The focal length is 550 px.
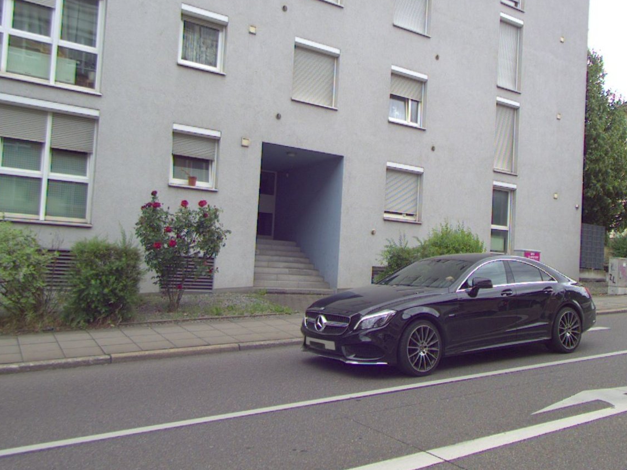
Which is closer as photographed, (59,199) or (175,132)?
(59,199)

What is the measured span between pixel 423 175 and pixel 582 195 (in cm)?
1205

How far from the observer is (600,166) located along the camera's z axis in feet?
69.4

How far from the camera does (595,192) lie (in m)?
21.4

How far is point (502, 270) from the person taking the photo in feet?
26.9

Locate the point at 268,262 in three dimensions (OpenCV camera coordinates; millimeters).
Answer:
(-1242, 724, 15222)

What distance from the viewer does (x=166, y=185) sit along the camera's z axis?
12.5m

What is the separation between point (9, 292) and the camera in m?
8.81

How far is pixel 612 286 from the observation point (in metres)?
16.8

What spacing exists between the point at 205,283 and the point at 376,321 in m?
6.78

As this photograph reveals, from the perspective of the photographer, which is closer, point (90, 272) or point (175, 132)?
point (90, 272)

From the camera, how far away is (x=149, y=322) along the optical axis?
30.7 feet

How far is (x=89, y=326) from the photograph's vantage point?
900 centimetres

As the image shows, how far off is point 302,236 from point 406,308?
1007 centimetres

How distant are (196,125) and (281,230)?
5.68 m

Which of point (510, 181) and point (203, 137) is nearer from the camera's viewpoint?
point (203, 137)

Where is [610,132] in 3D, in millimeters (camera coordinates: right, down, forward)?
(11604, -3862, 21327)

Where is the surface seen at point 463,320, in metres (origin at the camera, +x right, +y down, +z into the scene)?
(1.90, 1.04, 6.94)

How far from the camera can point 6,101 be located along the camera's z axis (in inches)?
431

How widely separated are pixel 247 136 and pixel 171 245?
3.96m

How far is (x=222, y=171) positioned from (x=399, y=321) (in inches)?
300

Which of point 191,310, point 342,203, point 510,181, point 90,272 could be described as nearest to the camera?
point 90,272

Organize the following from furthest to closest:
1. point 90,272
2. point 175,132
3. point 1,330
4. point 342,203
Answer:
point 342,203 > point 175,132 > point 90,272 > point 1,330
